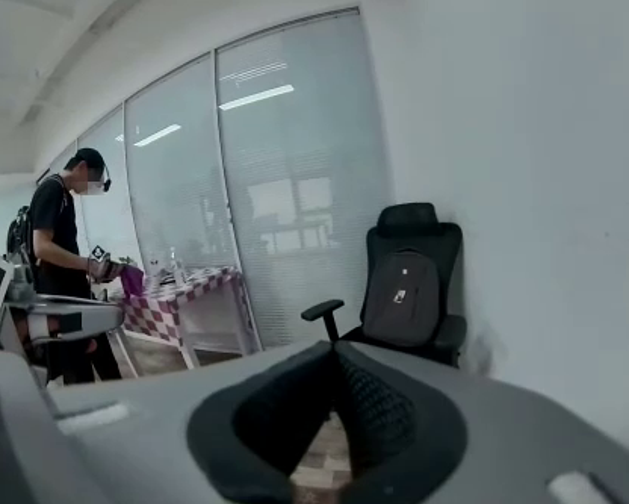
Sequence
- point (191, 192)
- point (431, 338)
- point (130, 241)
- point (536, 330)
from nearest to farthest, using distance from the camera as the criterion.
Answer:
point (536, 330), point (431, 338), point (191, 192), point (130, 241)

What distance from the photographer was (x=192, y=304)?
6.235 ft

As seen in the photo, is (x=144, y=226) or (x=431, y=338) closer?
(x=431, y=338)

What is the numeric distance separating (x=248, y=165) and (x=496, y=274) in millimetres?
1527

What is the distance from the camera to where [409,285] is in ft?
3.44

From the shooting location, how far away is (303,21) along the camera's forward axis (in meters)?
1.13

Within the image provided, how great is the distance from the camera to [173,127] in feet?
5.06

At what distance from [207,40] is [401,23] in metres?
1.46

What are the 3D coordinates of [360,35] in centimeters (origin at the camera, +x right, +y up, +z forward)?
(27.1, 137.9, 107.8)

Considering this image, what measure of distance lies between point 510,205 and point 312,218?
1.09m

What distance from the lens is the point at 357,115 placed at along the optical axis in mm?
1224

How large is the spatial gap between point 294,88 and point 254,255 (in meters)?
1.16

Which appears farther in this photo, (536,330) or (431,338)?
(431,338)

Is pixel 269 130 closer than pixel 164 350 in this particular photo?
Yes

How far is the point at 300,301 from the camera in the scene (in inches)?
63.88

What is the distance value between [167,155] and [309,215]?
4.275 feet

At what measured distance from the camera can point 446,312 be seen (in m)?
0.97

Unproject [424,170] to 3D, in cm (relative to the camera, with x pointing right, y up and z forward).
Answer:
(63.3, 46.9, 118.1)

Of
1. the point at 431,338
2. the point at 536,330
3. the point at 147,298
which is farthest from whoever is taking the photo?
the point at 147,298

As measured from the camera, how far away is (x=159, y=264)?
174.1 cm

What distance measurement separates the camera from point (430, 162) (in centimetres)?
115.9

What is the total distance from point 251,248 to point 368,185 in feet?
2.98

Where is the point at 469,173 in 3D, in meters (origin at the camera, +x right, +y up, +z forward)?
(0.660, 0.329, 0.812)
